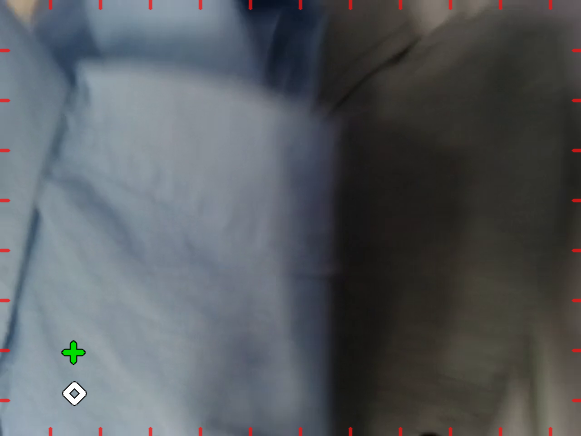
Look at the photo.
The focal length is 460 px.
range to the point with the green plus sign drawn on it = 5 in
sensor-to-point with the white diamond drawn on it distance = 5 in
